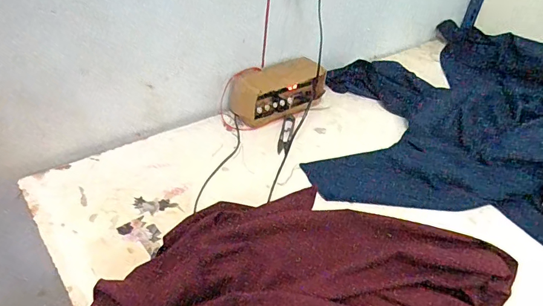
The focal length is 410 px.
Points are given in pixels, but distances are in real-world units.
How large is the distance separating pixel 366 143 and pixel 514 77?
1.337 ft

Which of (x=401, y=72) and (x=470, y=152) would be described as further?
(x=401, y=72)

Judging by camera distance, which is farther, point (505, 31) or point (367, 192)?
point (505, 31)

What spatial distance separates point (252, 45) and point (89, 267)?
1.500 feet

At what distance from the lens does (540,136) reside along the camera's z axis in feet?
2.306

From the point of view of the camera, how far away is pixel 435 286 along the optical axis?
1.449 ft

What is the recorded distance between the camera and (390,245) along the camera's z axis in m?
0.462

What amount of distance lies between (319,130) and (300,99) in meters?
0.082

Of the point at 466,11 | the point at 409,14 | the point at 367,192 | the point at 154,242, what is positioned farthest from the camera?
the point at 466,11

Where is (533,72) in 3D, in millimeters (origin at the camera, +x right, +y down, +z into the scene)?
(571, -176, 884)

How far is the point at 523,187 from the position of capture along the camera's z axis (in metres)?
0.644

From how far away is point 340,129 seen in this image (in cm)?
76.0

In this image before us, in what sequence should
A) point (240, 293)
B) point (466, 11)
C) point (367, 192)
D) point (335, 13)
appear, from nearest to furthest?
point (240, 293) → point (367, 192) → point (335, 13) → point (466, 11)

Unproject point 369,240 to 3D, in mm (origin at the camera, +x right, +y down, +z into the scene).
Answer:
(112, 101, 463)

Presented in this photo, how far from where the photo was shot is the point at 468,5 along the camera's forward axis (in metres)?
1.154

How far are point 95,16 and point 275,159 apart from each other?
34.6 centimetres

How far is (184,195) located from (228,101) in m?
0.227

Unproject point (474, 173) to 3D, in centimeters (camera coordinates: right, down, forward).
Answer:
(34.1, 3.4, 67.9)

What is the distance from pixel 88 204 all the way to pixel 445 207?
1.774ft

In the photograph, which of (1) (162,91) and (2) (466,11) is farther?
(2) (466,11)

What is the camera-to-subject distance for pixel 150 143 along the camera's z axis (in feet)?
2.209

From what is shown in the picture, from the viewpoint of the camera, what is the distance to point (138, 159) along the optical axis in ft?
2.089

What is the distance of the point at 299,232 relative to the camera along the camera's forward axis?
1.516 ft
